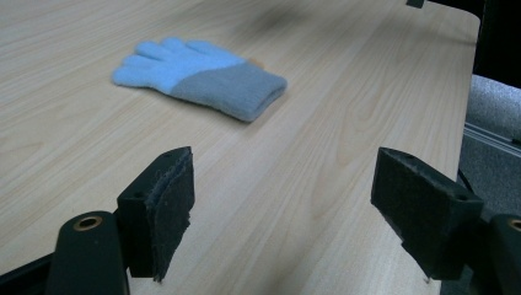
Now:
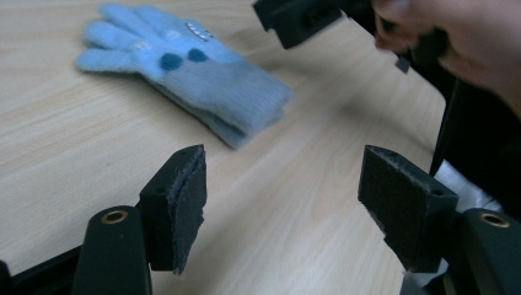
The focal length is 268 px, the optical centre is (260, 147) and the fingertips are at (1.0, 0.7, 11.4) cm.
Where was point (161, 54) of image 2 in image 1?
[176, 69]
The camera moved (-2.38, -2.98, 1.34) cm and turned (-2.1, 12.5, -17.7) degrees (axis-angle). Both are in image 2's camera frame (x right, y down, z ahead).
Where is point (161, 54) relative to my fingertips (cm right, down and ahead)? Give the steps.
Same point in image 1: (176, 69)
Lens distortion: small
Corrected for the turn = (176, 69) rotated by (2.1, -12.5, 17.7) degrees = (139, 17)
Parallax in y = 17 - 54 = -37 px
Pixels from centre = 17 - 147 = -130 px
Depth = (focal length * move down - pixels from centre * move ahead) / parallax = (268 * (-2.98) - (-130) * 1.34) / (-37) = (-798.64 - (-174.2)) / (-37) = -624.44 / (-37) = 16.9 cm
Right of the camera = (x - centre x) * depth / focal length = (161 - 260) * 16.9 / 268 = -6.2 cm
Down from the camera = (y - centre y) * depth / focal length = (54 - 147) * 16.9 / 268 = -5.9 cm
From the fingertips = (right, down, depth) - fingertips = (-6.2, -5.9, 16.9) - (1.0, 0.7, 11.4) = (-7.2, -6.6, 5.5) cm
If I closed now, would that point be between the fingertips? no
